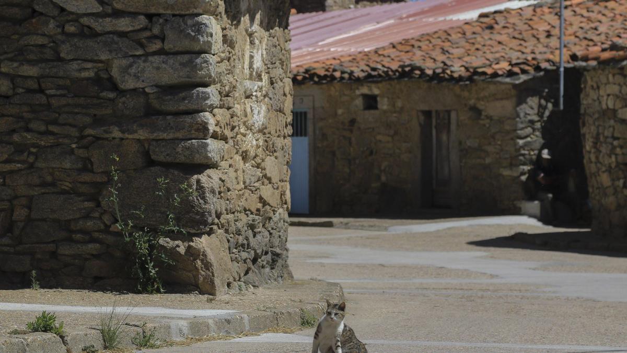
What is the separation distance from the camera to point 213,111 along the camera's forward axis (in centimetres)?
1636

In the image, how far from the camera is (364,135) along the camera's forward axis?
43906 mm

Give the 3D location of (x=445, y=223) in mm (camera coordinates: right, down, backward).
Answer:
(2356, 830, -38437)

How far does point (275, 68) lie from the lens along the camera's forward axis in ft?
65.9

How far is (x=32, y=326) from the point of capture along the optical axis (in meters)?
11.9

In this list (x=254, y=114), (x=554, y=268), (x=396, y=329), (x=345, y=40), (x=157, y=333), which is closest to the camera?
(x=157, y=333)

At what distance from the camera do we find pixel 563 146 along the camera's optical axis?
42000 mm

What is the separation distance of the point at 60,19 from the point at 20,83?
587mm

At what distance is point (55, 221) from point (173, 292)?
44.5 inches

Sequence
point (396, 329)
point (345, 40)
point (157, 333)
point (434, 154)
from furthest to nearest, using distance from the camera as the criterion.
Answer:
point (345, 40)
point (434, 154)
point (396, 329)
point (157, 333)

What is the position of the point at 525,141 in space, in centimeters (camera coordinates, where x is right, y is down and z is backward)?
(400, -65, -4056)

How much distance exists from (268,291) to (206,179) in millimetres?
2183

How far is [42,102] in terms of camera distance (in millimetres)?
16500

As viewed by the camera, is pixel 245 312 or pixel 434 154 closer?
pixel 245 312

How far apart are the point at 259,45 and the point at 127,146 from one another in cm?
312

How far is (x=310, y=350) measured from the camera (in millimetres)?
13250

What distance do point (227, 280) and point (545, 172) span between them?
2405 cm

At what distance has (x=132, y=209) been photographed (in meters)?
16.3

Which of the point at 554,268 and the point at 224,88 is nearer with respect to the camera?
the point at 224,88

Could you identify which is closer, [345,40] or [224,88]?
[224,88]

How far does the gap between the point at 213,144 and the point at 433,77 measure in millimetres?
25114

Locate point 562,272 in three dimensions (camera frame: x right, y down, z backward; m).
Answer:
(2.90, 1.11, -25.06)

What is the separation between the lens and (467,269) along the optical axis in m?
25.7
